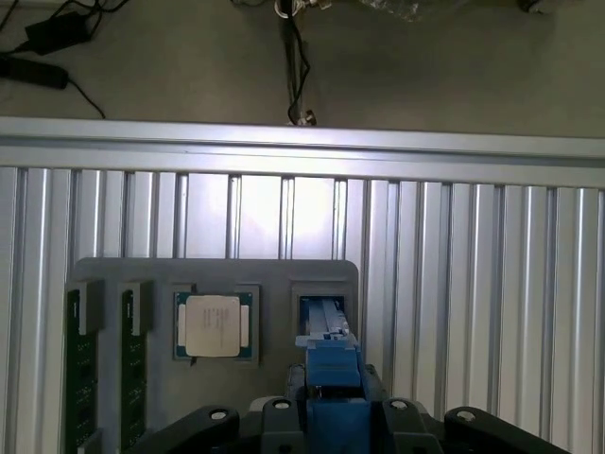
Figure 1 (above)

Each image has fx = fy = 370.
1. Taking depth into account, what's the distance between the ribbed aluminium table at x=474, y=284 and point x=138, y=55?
Around 119.5 cm.
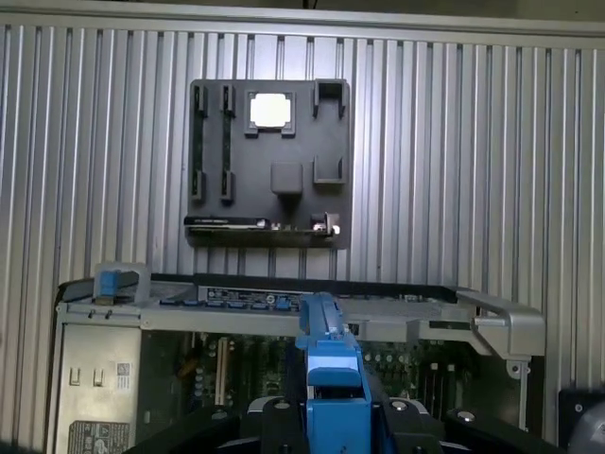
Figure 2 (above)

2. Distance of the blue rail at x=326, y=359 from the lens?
Around 12.6 cm.
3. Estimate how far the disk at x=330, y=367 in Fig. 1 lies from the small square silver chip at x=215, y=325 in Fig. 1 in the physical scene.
Around 14.6 cm.
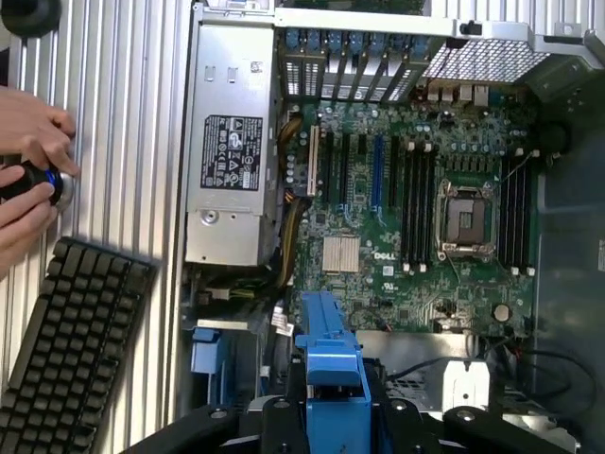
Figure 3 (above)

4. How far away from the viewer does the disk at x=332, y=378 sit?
Around 12.1 cm.
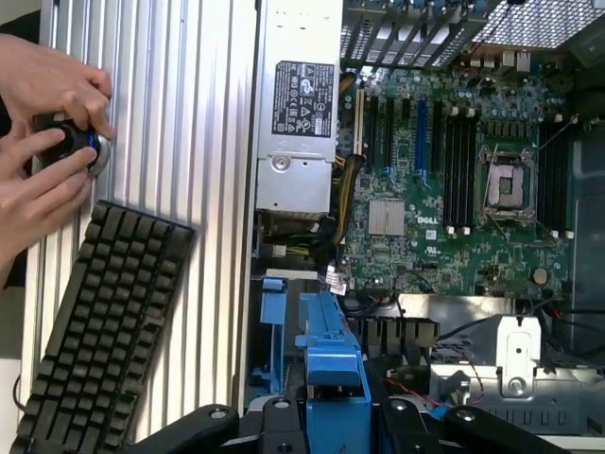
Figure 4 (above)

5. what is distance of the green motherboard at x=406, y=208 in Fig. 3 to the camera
Around 47.1 cm.
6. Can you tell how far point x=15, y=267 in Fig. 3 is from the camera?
Around 49.6 cm.
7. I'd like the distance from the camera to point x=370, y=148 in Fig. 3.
Around 47.5 cm.
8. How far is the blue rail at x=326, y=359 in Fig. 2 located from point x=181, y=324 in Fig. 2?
Around 21.6 cm.
